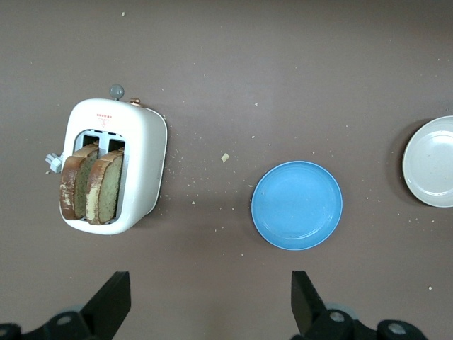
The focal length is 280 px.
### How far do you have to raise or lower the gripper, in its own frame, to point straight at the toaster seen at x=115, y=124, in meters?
Up: 0.115 meters.

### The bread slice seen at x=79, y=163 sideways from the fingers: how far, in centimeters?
Left: 20.2 centimeters.

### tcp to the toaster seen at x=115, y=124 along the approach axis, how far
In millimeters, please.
274 millimeters.

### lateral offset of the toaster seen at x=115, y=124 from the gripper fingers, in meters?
Left: 0.167 meters.

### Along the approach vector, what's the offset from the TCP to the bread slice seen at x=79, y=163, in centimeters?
22.8 centimeters.

